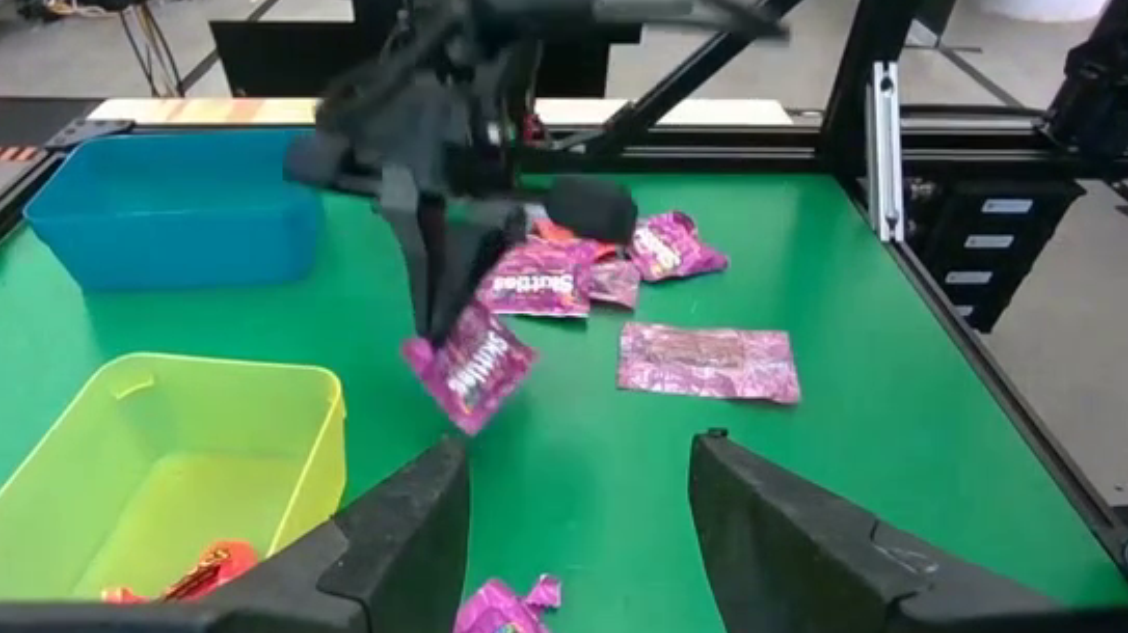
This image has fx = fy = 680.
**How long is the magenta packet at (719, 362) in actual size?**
11.2 centimetres

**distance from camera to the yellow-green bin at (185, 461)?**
36.9 centimetres

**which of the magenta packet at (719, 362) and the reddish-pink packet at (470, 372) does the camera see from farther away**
the magenta packet

